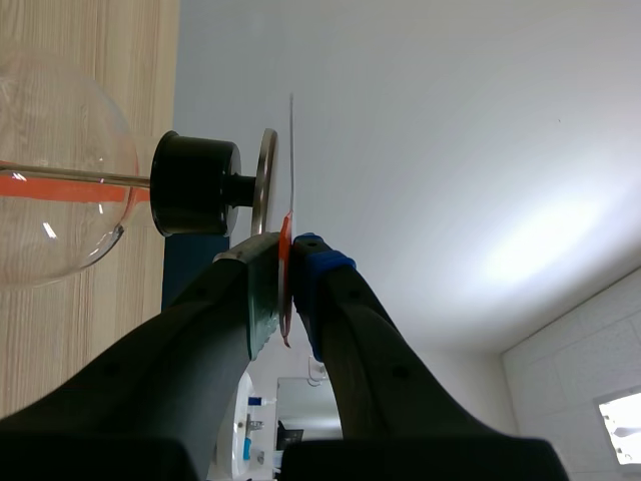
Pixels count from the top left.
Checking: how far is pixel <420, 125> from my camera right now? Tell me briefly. Looks like 119.2 centimeters.
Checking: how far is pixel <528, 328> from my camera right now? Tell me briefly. Looks like 242.1 centimeters.
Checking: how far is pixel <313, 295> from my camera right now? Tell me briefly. Looks like 9.9 centimeters.
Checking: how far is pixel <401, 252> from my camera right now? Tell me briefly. Looks like 176.2 centimeters.
